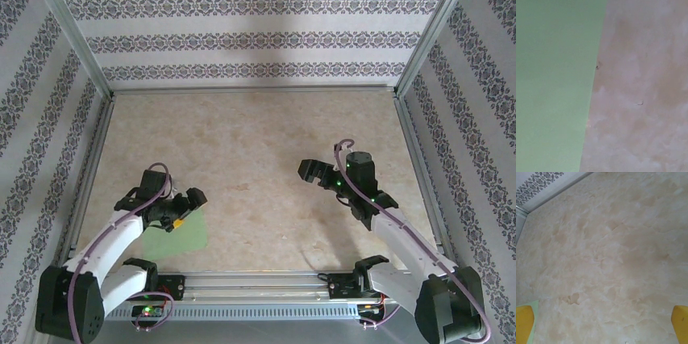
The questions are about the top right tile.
Along the gripper's pointing direction, would the paper at column 523, row 50 lie beyond a 2.3 cm advance?
yes
Give the lateral move that would center the gripper on the paper at column 523, row 50. Roughly is fine.
5 cm left
